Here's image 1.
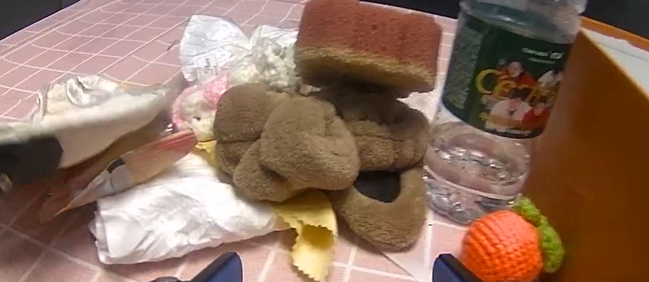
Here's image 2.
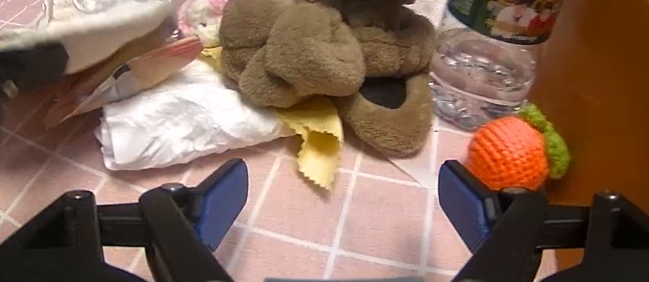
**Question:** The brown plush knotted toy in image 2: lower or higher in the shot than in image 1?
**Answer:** higher

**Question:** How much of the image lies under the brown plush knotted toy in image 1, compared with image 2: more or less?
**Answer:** less

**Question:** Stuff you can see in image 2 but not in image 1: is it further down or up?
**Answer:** down

